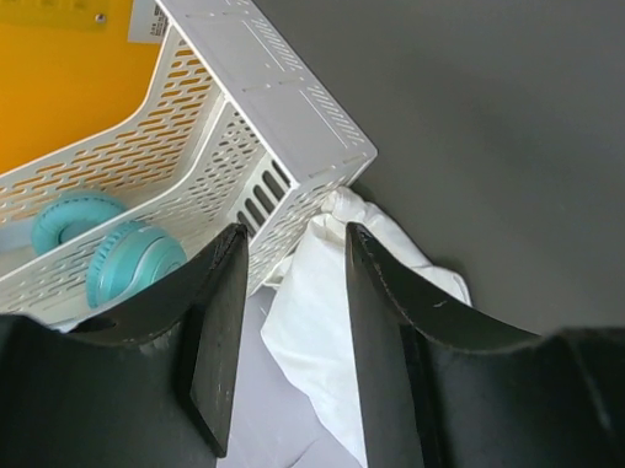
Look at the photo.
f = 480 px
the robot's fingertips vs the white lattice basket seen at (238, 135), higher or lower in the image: Lower
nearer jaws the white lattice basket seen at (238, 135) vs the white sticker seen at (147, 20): The white lattice basket
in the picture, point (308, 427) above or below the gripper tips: Below
